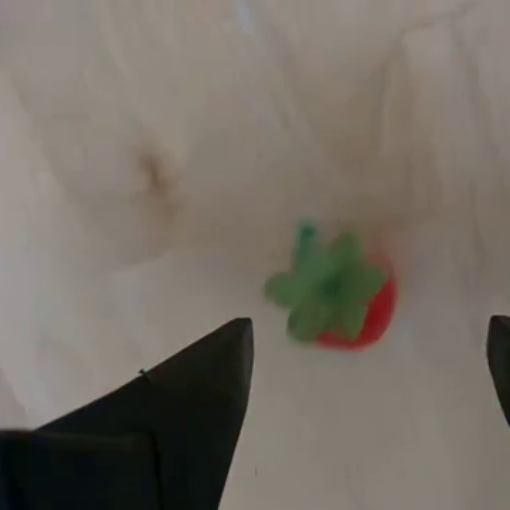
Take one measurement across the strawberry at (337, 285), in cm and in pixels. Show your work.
Physical span ≈ 3.1 cm
Edge pixels: (305, 340), (361, 245)
Span in the image = √((361 - 305)² + (340 - 245)²) = 110 px
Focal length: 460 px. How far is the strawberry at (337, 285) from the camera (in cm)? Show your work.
Depth = focal length × physical span / span in the image = 460 × 3.1 / 110 = 13.0 cm
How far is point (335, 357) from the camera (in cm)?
13.1
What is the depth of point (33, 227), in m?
0.13
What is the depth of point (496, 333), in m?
0.10
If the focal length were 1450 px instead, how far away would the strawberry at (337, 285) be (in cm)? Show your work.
Depth = focal length × physical span / span in the image = 1450 × 3.1 / 110 = 40.9 cm
